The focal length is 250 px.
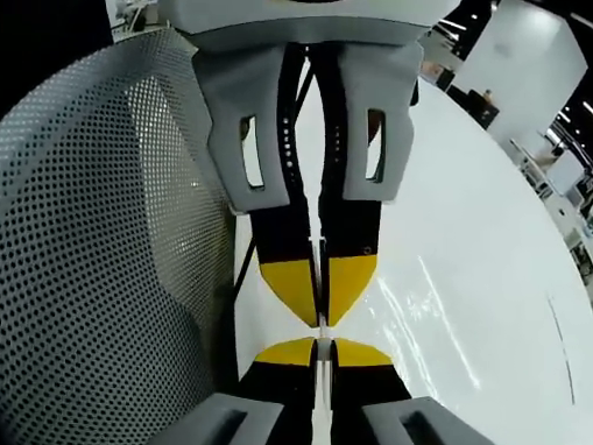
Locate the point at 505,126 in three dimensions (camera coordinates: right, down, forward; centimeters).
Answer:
(198.6, -93.2, 159.4)

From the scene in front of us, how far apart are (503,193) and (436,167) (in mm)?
309

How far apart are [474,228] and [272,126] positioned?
39.3 cm

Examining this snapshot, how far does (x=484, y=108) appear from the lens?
164.2cm

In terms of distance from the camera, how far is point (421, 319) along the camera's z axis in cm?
20.3

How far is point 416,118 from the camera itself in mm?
574

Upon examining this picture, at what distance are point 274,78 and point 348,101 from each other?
27mm

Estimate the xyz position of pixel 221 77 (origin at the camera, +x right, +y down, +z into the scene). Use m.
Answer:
(-0.027, -0.050, 0.072)

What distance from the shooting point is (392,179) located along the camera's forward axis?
86mm

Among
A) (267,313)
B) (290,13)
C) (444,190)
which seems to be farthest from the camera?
(444,190)

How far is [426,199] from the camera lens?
13.01 inches

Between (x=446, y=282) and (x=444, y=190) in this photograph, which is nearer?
(x=446, y=282)

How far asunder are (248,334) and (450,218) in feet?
1.064

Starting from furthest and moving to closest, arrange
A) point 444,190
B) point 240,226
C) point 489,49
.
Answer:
1. point 489,49
2. point 444,190
3. point 240,226

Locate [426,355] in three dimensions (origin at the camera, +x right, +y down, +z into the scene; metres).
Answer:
(0.117, 0.125, 0.179)

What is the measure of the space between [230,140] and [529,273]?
552 millimetres

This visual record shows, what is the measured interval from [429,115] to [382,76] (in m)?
0.762

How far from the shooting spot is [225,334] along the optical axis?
16.1 centimetres

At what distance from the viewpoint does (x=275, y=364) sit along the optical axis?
7.9 centimetres

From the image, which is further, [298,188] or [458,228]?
[458,228]

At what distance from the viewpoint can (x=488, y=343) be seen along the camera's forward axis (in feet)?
0.655

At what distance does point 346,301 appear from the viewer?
0.107 meters

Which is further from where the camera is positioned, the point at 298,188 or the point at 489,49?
the point at 489,49
